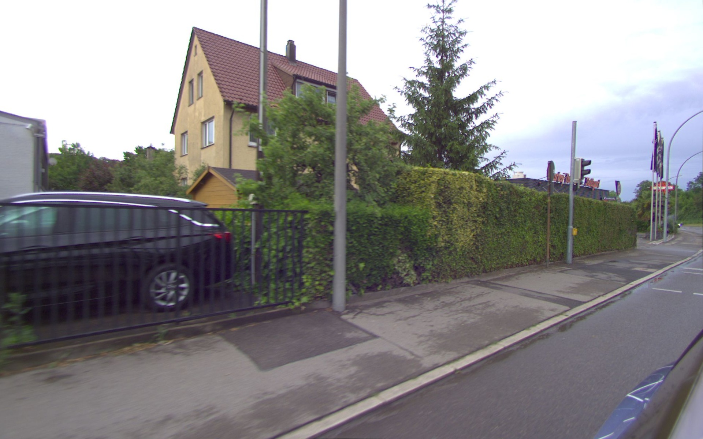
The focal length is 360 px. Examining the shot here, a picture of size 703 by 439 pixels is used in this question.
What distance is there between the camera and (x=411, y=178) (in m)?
6.95

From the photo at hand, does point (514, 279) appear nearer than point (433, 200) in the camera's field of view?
No

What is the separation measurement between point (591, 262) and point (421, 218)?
7.87 metres

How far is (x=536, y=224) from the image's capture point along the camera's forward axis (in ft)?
32.0

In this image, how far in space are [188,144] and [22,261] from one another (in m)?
20.2

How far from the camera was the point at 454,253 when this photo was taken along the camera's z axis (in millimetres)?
7274

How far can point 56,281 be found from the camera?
3.33 m

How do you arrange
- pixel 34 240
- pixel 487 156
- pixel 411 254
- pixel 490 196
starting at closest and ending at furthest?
pixel 34 240 < pixel 411 254 < pixel 490 196 < pixel 487 156

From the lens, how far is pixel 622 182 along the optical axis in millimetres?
18172

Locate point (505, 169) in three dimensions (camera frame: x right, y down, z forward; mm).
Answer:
(5221, -1449, 11962)

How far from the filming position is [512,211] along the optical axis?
879 cm

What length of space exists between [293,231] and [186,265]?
146 centimetres

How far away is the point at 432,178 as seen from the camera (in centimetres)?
658

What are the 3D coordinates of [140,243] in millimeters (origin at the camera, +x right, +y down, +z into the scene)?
(-2543, 332, 4486)

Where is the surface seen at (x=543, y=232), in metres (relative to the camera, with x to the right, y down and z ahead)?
(5.46, 0.45, 10.09)

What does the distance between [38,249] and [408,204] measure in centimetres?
549

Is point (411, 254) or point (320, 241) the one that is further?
point (411, 254)

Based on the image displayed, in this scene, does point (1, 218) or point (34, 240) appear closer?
point (1, 218)

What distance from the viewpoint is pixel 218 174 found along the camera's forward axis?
10.1 m

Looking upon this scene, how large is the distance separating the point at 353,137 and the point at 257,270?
2641 mm

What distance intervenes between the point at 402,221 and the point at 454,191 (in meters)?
1.47

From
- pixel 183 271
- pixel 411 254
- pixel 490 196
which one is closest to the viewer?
pixel 183 271

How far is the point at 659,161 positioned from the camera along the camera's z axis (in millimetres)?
25243
